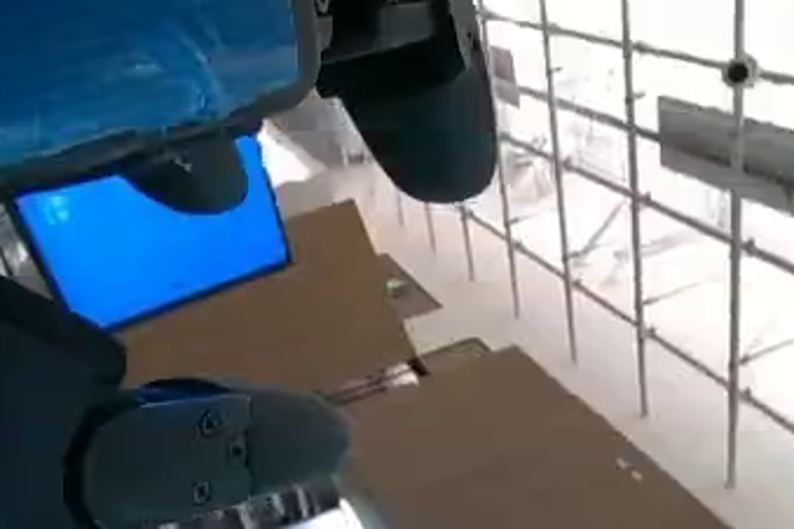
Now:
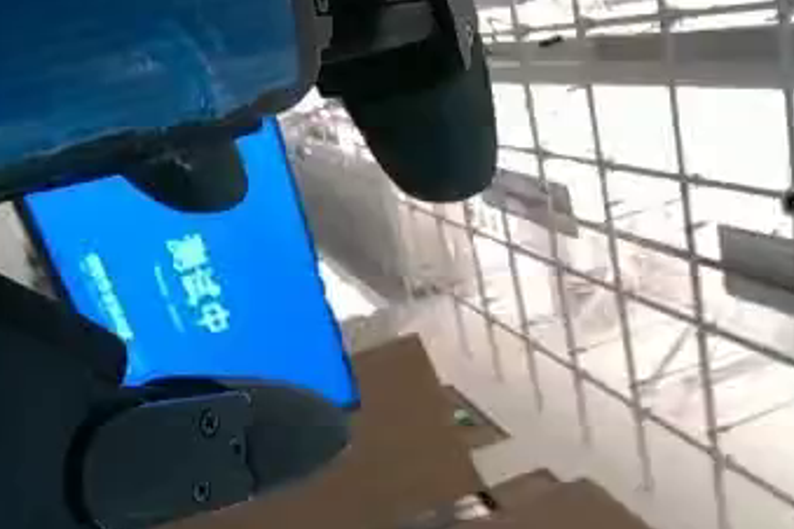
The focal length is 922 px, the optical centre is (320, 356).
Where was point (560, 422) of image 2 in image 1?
[491, 292]
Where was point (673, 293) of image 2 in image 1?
[609, 165]
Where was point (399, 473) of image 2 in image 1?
[331, 340]
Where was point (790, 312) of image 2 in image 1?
[723, 186]
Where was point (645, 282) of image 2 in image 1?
[582, 153]
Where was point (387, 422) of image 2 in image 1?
[320, 289]
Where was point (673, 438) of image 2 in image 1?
[600, 310]
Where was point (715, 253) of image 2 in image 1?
[653, 125]
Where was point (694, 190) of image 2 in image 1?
[637, 59]
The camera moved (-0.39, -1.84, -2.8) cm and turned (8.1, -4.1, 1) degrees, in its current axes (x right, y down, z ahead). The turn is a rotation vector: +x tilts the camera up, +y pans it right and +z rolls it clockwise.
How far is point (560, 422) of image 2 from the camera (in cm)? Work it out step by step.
Match in image 1: (491, 292)
Lens distortion: small
Without the rotation = (491, 292) rotated by (-8.1, 4.1, -1) degrees = (560, 419)
Parallax in y = 419 - 422 = -3 px, too small to triangulate
Estimated depth ≈ 474.1 cm
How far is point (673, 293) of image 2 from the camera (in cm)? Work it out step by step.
Match in image 1: (609, 165)
Lens distortion: small
Without the rotation = (609, 165) rotated by (-8.1, 4.1, -1) degrees = (675, 289)
Parallax in y = 289 - 293 = -4 px, too small to triangulate
Estimated depth ≈ 379.2 cm
